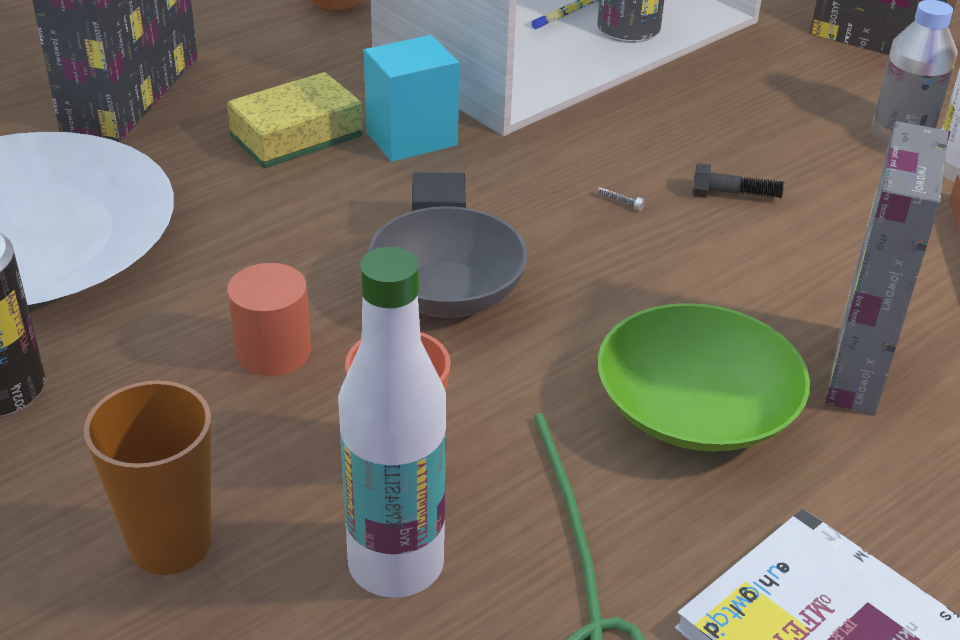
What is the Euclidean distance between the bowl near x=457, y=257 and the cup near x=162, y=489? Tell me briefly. My estimate is 37.6 cm.
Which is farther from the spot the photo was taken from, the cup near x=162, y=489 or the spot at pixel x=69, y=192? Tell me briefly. The spot at pixel x=69, y=192 is more distant.
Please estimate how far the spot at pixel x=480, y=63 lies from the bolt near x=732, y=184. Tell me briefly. The distance is about 25.5 cm.
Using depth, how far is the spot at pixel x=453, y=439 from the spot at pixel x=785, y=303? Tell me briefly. The distance is about 30.3 cm.
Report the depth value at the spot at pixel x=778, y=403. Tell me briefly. Estimated at 91.1 cm.
